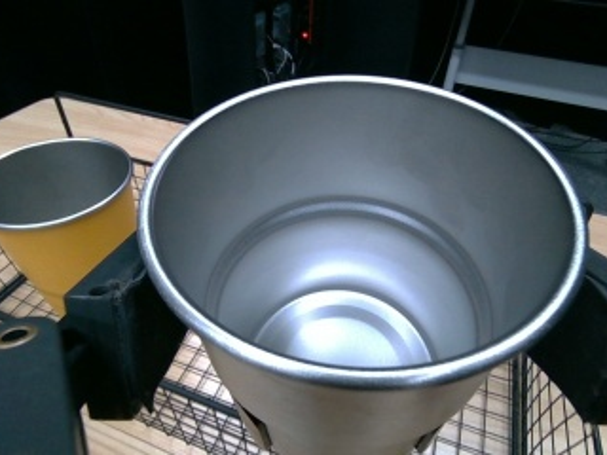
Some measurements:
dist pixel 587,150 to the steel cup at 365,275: 2.00 m
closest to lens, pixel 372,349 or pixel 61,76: pixel 372,349
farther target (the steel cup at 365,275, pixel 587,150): pixel 587,150
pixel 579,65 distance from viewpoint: 1.41 m
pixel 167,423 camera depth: 0.24 m
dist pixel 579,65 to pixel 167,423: 1.71 m
